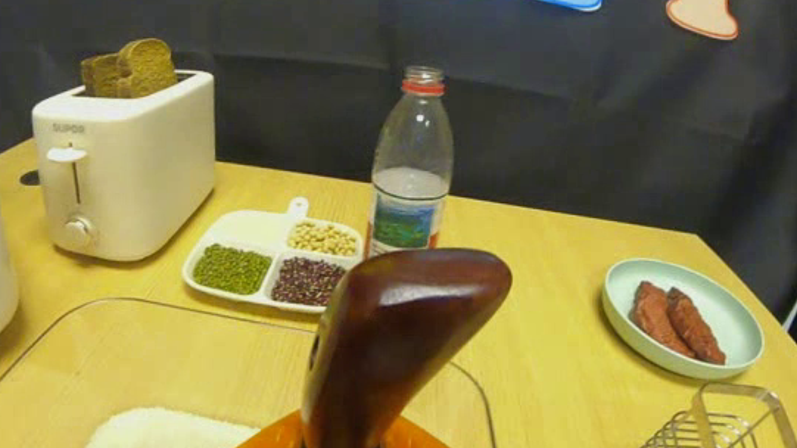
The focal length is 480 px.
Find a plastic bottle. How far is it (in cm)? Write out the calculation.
Location: (411, 168)
Opposite edges: (373, 160), (453, 163)
Size in the image = sqrt((453 - 373)^2 + (163 - 160)^2) = 80 px
Actual size: about 5.9 cm
Distance = focal length * actual size / size in the image = 480 * 5.9 / 80 = 35.4 cm
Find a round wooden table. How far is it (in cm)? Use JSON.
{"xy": [553, 367], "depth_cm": 33.1}
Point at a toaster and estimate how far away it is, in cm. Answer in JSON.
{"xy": [127, 168], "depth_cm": 36.8}
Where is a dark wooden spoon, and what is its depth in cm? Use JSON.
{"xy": [404, 314], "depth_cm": 7.4}
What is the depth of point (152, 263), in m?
0.42
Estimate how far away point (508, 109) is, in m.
0.67
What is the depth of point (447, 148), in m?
0.34
